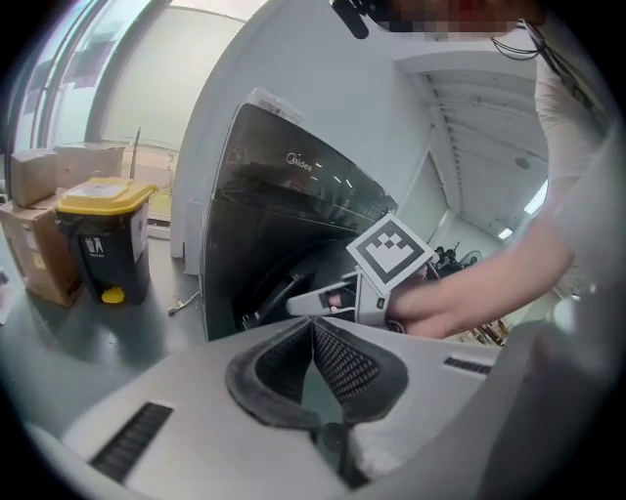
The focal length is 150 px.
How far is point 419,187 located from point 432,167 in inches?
24.55

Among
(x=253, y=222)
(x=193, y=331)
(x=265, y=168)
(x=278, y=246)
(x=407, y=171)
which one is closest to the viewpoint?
(x=265, y=168)

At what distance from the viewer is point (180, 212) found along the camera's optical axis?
76.9 centimetres

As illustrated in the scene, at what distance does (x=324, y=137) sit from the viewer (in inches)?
38.54

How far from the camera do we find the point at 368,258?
0.149m

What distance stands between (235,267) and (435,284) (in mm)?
299

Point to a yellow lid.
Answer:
(106, 199)

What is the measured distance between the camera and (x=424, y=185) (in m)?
2.377

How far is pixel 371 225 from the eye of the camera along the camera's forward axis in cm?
42.3

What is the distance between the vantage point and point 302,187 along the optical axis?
0.789 feet

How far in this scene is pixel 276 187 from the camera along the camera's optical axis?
217mm

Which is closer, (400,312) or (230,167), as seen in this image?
(400,312)

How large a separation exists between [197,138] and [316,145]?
907mm

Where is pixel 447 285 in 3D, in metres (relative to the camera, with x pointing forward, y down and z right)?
(0.122, 0.043, 0.144)

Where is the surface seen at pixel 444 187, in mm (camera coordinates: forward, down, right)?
(2922, -1491, 3427)

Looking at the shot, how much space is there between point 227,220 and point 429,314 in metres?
0.284

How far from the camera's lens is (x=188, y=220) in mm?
685

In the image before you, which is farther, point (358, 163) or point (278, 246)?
point (358, 163)
